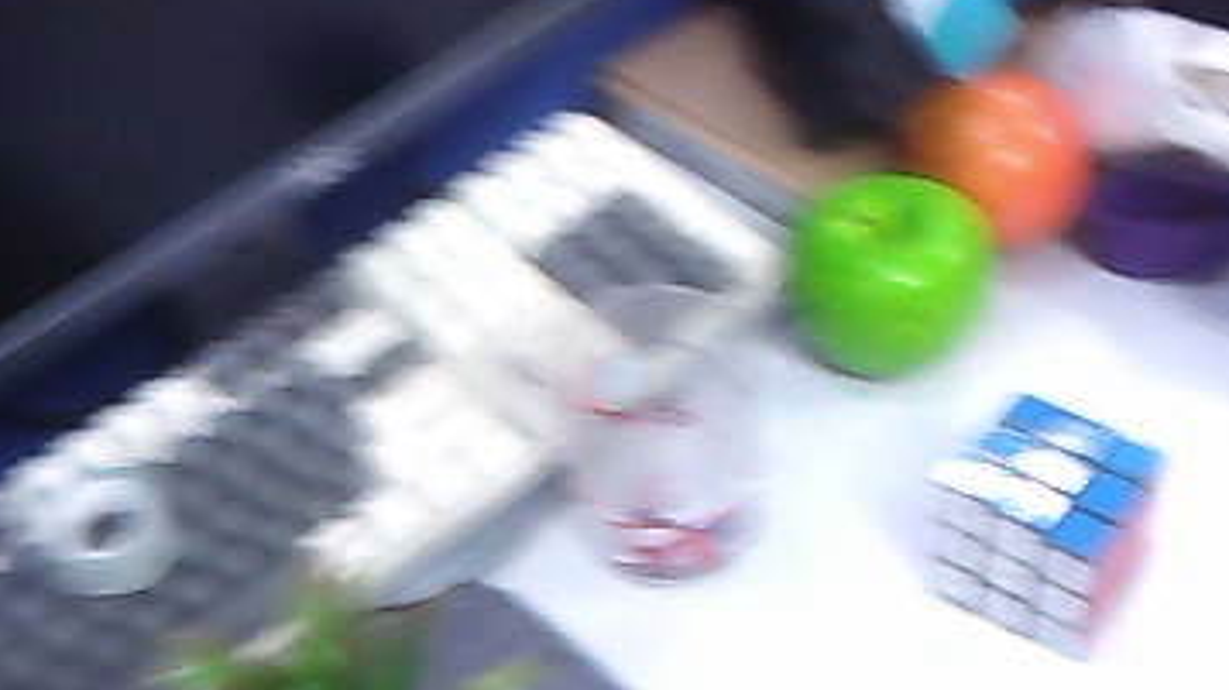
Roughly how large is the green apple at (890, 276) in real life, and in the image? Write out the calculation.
Physical size ≈ 8.2 cm
Opposite edges: (890, 176), (890, 375)
Apparent size = 375 − 176 = 199 px
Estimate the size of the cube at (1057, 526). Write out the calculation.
Physical size ≈ 7.5 cm
Opposite edges: (934, 470), (1137, 563)
Apparent size = √((1137 − 934)² + (563 − 470)²) = 223 px
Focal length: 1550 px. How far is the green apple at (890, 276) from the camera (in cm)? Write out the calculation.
Depth = focal length × physical size / apparent size = 1550 × 8.2 / 199 = 63.9 cm
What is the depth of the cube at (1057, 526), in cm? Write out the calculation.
Depth = focal length × physical size / apparent size = 1550 × 7.5 / 223 = 52.1 cm
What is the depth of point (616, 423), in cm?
55.0
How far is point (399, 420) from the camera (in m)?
0.63
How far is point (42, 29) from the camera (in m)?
0.45
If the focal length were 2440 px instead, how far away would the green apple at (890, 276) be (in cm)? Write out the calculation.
Depth = focal length × physical size / apparent size = 2440 × 8.2 / 199 = 100.5 cm
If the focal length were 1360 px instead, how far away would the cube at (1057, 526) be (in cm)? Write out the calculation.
Depth = focal length × physical size / apparent size = 1360 × 7.5 / 223 = 45.7 cm
